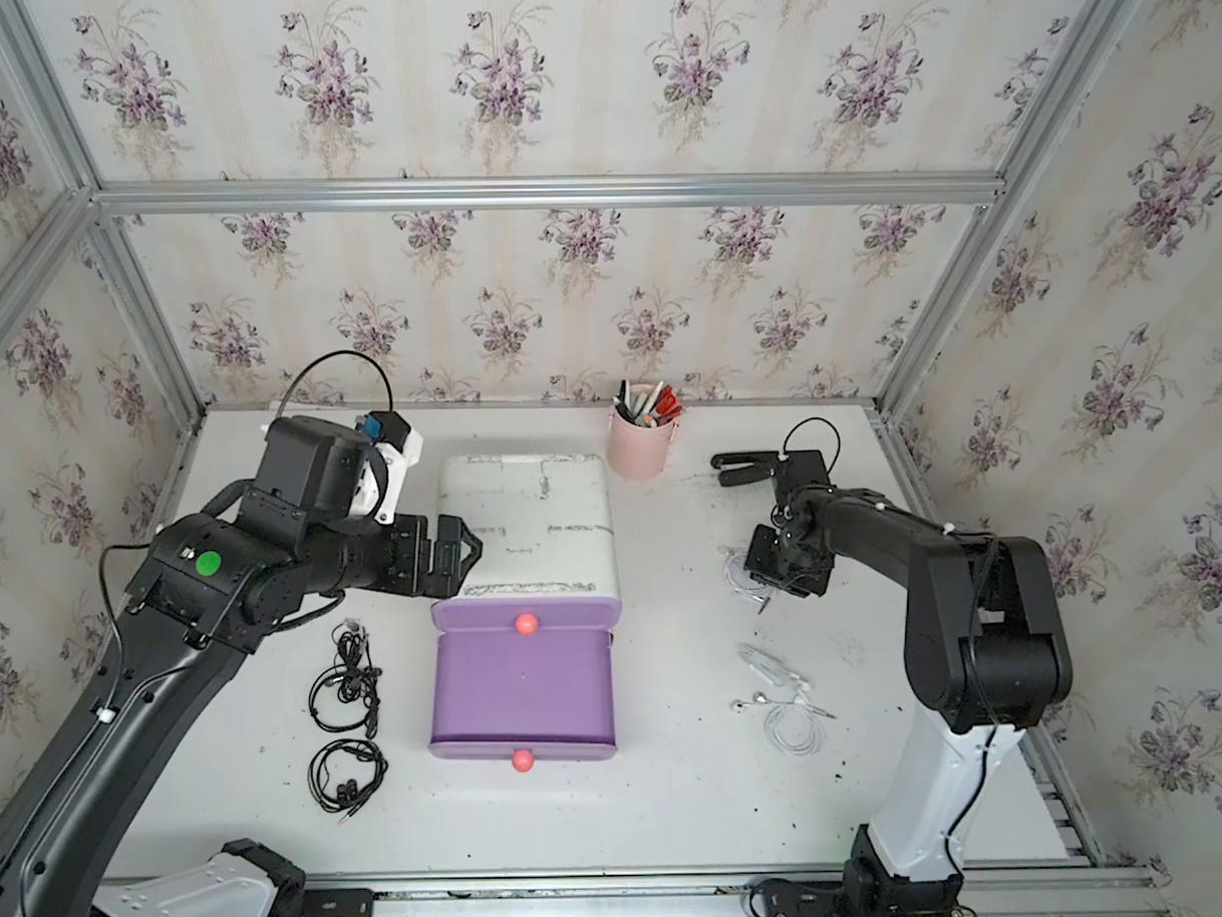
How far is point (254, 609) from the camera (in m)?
0.433
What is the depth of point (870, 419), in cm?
123.6
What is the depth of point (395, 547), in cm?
58.8
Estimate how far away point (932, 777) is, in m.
0.583
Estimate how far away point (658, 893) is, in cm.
78.3
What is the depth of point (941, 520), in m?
1.150
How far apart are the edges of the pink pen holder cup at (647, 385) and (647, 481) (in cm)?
14.5
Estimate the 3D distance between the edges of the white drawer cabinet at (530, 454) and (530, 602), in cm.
18.1
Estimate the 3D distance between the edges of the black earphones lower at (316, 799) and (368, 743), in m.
0.080
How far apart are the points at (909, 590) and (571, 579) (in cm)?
31.2
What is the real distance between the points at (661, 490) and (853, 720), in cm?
41.0
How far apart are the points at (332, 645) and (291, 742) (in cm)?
12.7
